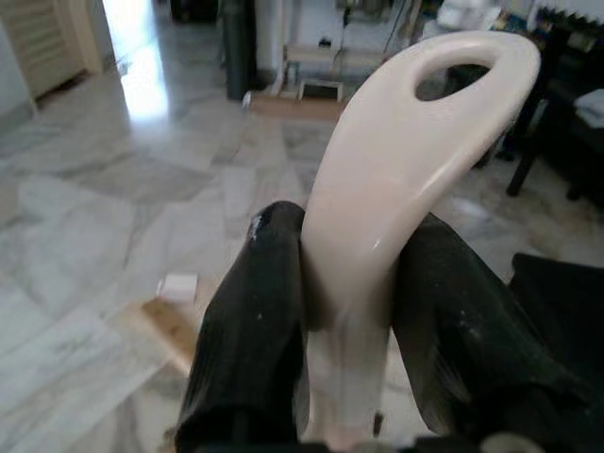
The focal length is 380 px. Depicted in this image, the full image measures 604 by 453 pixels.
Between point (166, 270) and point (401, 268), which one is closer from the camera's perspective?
point (401, 268)

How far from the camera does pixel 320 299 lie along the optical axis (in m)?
0.075

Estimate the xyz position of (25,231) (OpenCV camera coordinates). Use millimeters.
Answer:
(-861, 35, 1182)

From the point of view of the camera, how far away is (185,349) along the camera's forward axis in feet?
2.812

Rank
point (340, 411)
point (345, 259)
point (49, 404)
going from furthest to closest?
point (49, 404), point (340, 411), point (345, 259)

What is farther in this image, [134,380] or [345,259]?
[134,380]

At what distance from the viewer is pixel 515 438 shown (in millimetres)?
77

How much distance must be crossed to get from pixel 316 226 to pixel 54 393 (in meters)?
0.983

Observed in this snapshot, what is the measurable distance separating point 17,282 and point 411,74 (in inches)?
48.97

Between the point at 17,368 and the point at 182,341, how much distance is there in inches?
14.35

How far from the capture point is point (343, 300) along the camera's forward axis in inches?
2.84

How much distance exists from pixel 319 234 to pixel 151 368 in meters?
0.917

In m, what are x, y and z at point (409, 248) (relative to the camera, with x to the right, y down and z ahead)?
(0.020, 0.005, 0.070)

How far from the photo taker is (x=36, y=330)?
90.9cm

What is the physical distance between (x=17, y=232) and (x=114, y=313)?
0.508 metres

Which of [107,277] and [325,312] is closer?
[325,312]

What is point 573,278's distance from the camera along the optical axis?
0.860 meters

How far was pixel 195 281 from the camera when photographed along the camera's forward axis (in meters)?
1.039

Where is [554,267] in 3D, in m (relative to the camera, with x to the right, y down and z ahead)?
(0.590, 0.110, 0.880)

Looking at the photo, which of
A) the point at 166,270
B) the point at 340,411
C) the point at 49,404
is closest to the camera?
the point at 340,411

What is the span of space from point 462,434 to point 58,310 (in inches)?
43.23

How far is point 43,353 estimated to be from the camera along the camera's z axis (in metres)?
0.869

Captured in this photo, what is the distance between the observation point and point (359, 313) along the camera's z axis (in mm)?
74
